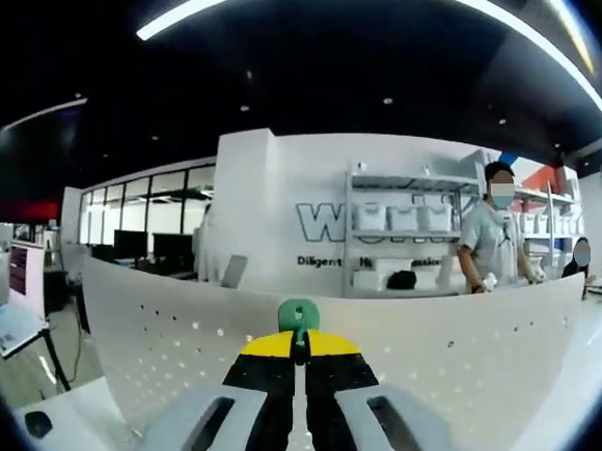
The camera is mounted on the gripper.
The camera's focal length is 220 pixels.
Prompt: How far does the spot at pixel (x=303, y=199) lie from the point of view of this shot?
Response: 270 cm

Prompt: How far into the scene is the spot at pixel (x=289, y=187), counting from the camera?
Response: 275 cm

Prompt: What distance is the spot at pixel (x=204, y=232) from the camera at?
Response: 245 cm

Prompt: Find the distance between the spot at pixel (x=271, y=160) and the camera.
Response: 268 cm

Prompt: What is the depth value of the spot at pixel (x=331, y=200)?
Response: 263 cm

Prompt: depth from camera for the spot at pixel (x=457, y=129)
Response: 210 cm

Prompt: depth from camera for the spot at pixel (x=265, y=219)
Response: 255 cm

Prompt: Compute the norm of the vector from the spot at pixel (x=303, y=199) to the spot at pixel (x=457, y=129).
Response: 227 cm

